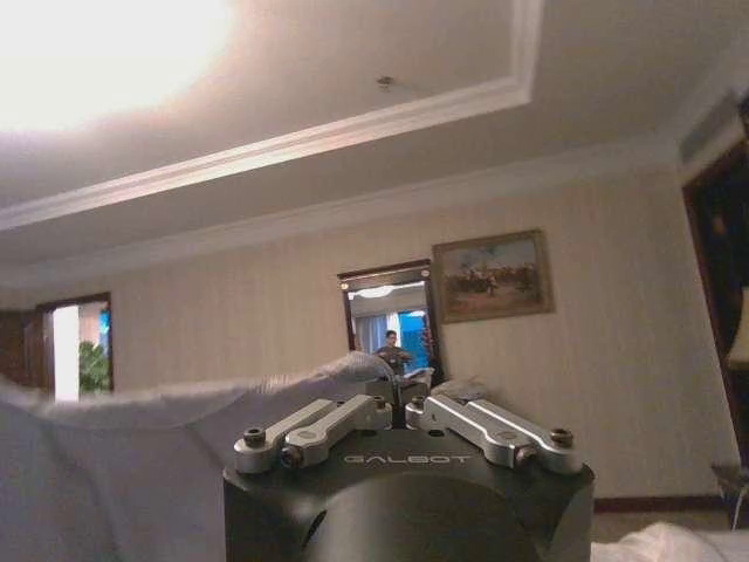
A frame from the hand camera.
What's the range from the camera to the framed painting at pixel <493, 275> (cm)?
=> 348.1
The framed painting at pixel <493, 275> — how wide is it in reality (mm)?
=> 618
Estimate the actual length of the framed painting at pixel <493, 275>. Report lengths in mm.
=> 865
